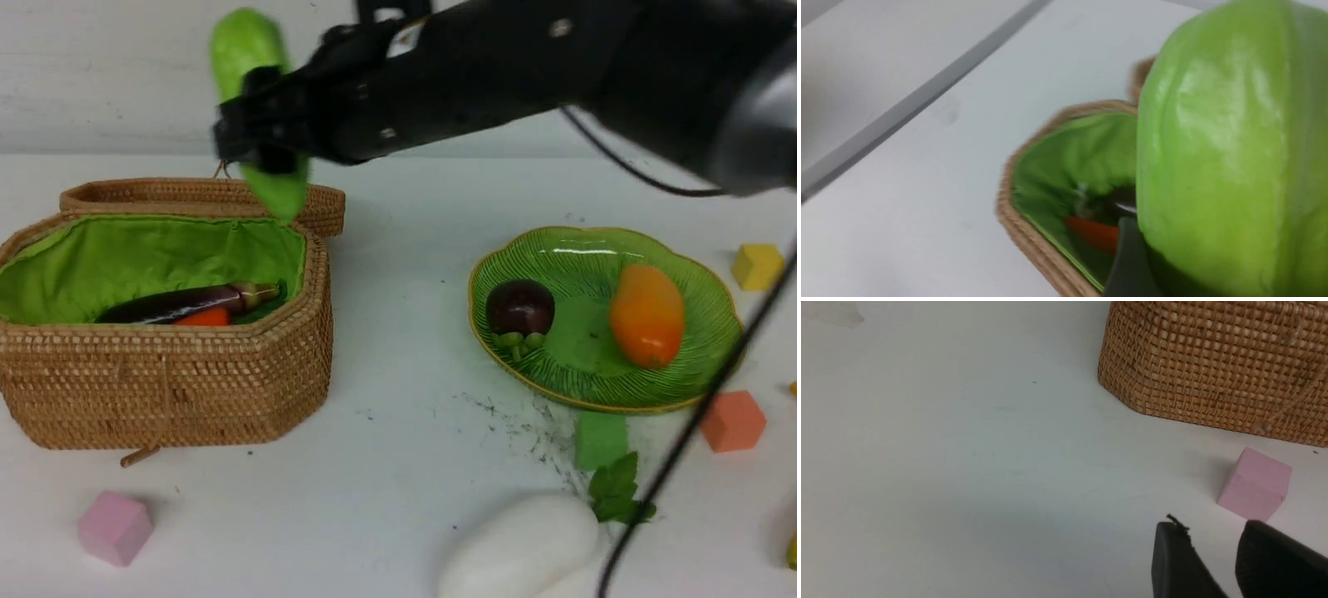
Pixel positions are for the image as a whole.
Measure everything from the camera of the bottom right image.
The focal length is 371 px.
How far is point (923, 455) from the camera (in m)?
0.267
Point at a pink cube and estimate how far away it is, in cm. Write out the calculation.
Position in the image: (1256, 484)
Endpoints: (1242, 516), (1271, 458)
Span in the image = sqrt((1271 - 1242)**2 + (516 - 458)**2) = 65 px
True span ~ 4.7 cm
Depth = focal length * true span / span in the image = 371 * 4.7 / 65 = 26.8 cm
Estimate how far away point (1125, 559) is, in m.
0.232
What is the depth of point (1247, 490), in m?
0.258
